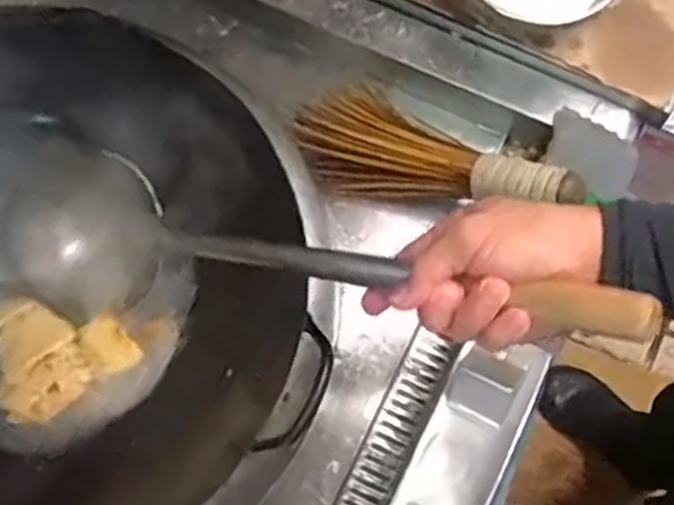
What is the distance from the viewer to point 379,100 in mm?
823

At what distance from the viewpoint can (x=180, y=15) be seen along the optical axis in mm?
877

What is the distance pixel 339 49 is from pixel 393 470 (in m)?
0.449

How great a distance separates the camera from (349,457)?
74.0cm

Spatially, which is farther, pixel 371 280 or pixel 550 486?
pixel 550 486

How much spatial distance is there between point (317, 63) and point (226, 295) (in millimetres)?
296

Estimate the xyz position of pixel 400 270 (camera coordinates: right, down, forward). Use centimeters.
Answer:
(4.2, 1.1, 50.0)

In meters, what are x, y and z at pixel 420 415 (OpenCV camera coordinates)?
(0.082, 0.159, 0.748)

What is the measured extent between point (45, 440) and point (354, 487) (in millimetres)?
272

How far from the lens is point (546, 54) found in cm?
75.3

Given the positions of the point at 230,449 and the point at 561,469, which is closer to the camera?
the point at 230,449

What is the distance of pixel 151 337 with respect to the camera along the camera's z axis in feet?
2.290

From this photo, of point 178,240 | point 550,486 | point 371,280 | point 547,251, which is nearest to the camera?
point 547,251

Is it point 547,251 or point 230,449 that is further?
point 230,449

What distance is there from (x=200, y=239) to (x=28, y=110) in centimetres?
18.4

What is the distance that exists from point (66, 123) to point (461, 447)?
0.431 m

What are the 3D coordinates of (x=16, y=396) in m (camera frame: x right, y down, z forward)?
(-0.264, 0.120, 0.676)

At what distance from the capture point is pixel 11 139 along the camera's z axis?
0.686 meters

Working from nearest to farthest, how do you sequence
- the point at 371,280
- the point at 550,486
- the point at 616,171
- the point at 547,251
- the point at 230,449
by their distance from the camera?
the point at 547,251, the point at 371,280, the point at 230,449, the point at 616,171, the point at 550,486

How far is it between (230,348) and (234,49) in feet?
1.206

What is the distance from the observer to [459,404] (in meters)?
0.667

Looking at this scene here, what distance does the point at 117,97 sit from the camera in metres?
0.665

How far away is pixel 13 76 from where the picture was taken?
68.6 centimetres
